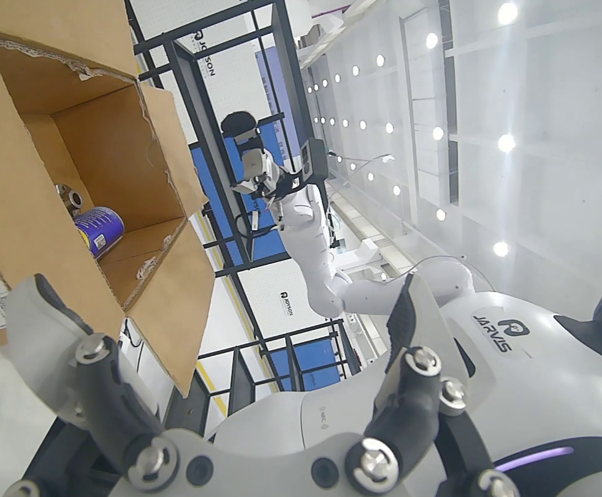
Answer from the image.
> How far is the spot at pixel x=385, y=22 from me, looking through this camera in meters? Number only.
5.44
> Say which is nearer to the lens: the spot at pixel x=40, y=82 or the spot at pixel x=548, y=354.
spot at pixel x=40, y=82
> The spot at pixel x=319, y=115 and the spot at pixel x=474, y=150: which is further from the camera?
spot at pixel x=319, y=115
> Need depth of the spot at pixel x=214, y=107 from the camera. Answer in meters. Number only.
2.79
> how far apart the spot at pixel x=485, y=152 and the spot at pixel x=385, y=22
Answer in meters. Number only.
2.90
> Estimate the distance between the camera and the spot at pixel x=485, y=152. Answer in meters. Number only.
5.01
> Checking: how far is the spot at pixel x=474, y=150 from the spot at pixel x=548, y=354 in meters? Number only.
5.66
> Determine the distance from the spot at pixel x=214, y=107 to the spot at pixel x=40, y=82. Answer in meters. Number only.
2.83
